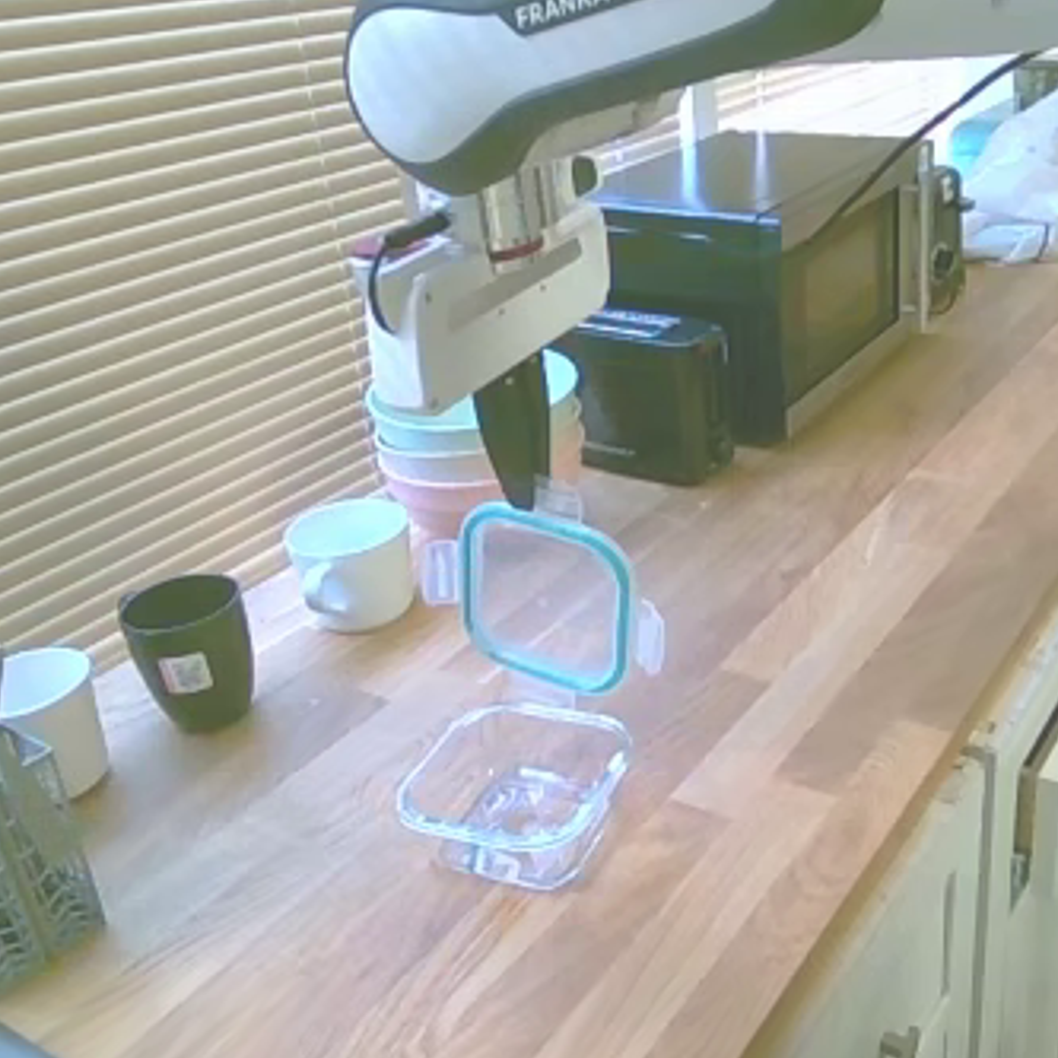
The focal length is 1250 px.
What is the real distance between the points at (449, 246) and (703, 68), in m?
0.25
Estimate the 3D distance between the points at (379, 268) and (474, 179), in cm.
11.1
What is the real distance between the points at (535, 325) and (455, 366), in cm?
7.7
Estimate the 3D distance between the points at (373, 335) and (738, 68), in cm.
27.1
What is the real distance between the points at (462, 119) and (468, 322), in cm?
17.3
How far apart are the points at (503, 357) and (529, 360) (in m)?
0.04
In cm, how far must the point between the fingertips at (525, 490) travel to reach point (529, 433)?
4.5
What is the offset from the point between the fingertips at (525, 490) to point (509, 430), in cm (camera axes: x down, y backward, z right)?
-3.5, 4.1, -0.4
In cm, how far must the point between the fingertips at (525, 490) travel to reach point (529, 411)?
5.6
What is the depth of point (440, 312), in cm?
65.4
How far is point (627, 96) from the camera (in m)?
0.49
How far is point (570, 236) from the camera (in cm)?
75.8
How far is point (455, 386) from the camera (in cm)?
67.5
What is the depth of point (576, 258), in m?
0.76
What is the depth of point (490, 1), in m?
0.49
